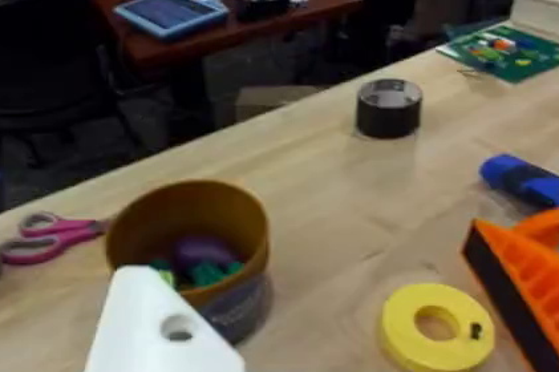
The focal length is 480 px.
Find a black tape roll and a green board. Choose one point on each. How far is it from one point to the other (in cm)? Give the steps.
Black tape roll: pixel (391, 96), depth: about 64.2 cm
Green board: pixel (538, 53), depth: about 77.5 cm
Offset in the image plane: about 29.5 cm
Depth offset = 77.5 - 64.2 = 13.3 cm
Total distance = sqrt(offset in the image plane^2 + depth offset^2) = sqrt(29.5^2 + 13.3^2) = 32.4 cm
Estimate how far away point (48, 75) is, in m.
1.689
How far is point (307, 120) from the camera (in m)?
0.702
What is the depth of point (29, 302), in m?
0.487
